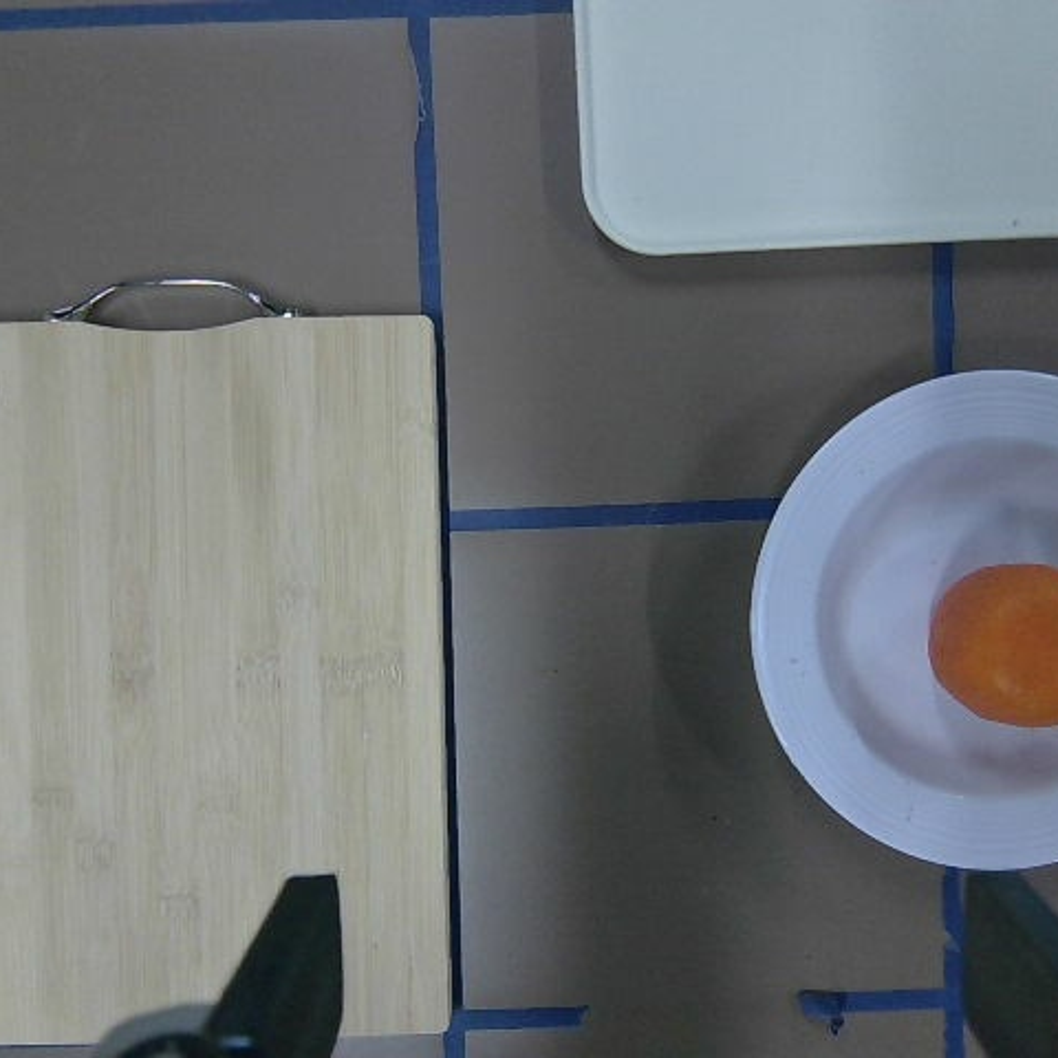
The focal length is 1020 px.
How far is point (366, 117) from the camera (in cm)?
47.8
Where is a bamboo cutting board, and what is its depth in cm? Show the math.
Location: (173, 530)
Opposite edges: (168, 334), (188, 1002)
Size in pixels = sqrt((188 - 168)^2 + (1002 - 334)^2) = 668 px
Physical size: about 31.1 cm
Distance from the camera = focal length * physical size / size in pixels = 1020 * 31.1 / 668 = 47.5 cm
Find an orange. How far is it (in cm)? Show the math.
Location: (1026, 640)
Opposite edges: (1023, 565), (1023, 726)
Size in pixels = 726 - 565 = 161 px
Physical size: about 6.8 cm
Distance from the camera = focal length * physical size / size in pixels = 1020 * 6.8 / 161 = 43.1 cm
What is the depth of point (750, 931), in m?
0.49
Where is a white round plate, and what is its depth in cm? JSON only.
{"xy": [981, 468], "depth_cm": 46.9}
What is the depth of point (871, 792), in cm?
46.1
